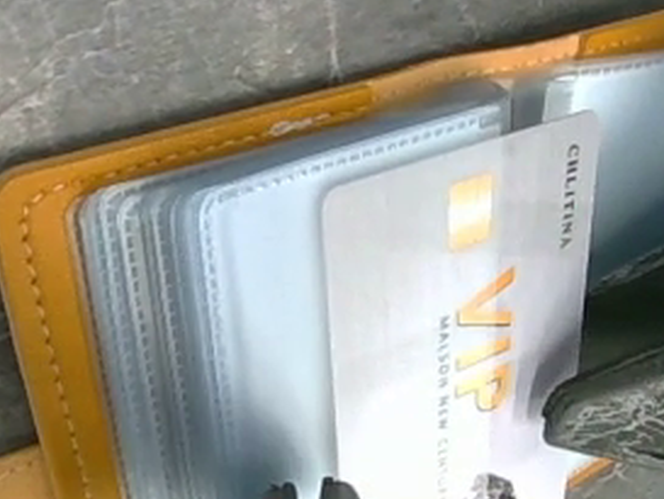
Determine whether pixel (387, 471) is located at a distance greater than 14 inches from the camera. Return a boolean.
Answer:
false
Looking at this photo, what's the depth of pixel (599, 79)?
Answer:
6.4 inches
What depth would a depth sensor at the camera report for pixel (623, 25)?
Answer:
6.7 inches
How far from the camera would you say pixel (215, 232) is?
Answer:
4.9 inches
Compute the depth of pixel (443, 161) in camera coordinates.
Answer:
5.6 inches
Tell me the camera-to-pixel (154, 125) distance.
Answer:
5.1 inches
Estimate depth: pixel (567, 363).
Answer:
7.0 inches
